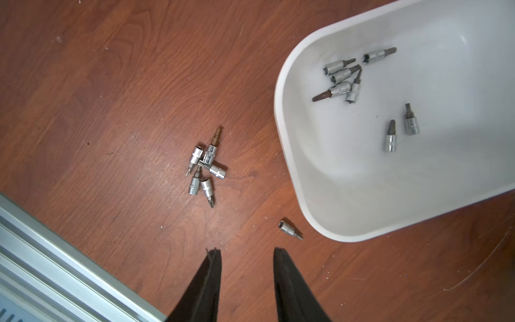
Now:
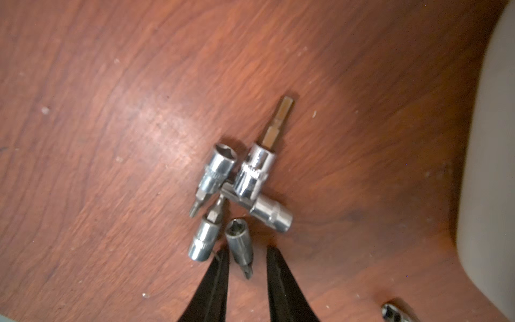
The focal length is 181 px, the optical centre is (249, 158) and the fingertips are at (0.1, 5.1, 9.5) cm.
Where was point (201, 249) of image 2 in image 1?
[193, 189]
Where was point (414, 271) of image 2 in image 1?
[287, 200]
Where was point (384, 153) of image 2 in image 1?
[258, 146]
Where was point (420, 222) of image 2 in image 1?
[281, 175]
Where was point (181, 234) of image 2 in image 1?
[182, 185]
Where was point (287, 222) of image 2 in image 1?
[223, 175]
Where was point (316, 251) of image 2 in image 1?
[241, 192]
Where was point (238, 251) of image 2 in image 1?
[206, 190]
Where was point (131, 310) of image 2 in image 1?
[153, 239]
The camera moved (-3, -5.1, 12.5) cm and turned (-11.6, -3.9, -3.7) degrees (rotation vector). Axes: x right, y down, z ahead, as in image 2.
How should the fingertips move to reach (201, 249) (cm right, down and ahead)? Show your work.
In image 1: (193, 189)
Lens distortion: small
With the camera's turn undone = (193, 189) rotated by (11.6, 3.9, 3.7) degrees = (206, 149)
Disparity in y = 149 - 249 = -100 px
Pixels from centre = 149 - 158 = -9 px
Depth = (focal length * move down - pixels from centre * move ahead) / disparity = (181 * (-5.1) - (-9) * 12.5) / (-100) = (-923.1 - (-112.5)) / (-100) = -810.6 / (-100) = 8.1 cm
Right of the camera ~ -2.1 cm
Down from the camera ~ 3.8 cm
Offset = (right, down, depth) - fingertips = (-2.1, 3.8, 8.1) - (0.1, 5.1, 9.5) = (-2.2, -1.3, -1.4) cm
Between the fingers? maybe
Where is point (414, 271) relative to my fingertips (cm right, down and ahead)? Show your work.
In image 1: (287, 200)
Lens distortion: small
With the camera's turn undone = (287, 200) rotated by (11.6, 3.9, 3.7) degrees = (297, 166)
Disparity in x = 297 - 414 = -117 px
Pixels from centre = 297 - 249 = 48 px
Depth = (focal length * move right - pixels from centre * move ahead) / disparity = (181 * (-3) - 48 * 12.5) / (-117) = (-543 - 600) / (-117) = -1143 / (-117) = 9.8 cm
Right of the camera ~ 9.0 cm
Down from the camera ~ 5.7 cm
Offset = (right, down, depth) - fingertips = (9.0, 5.7, 9.8) - (0.1, 5.1, 9.5) = (8.9, 0.6, 0.3) cm
Between the fingers? no
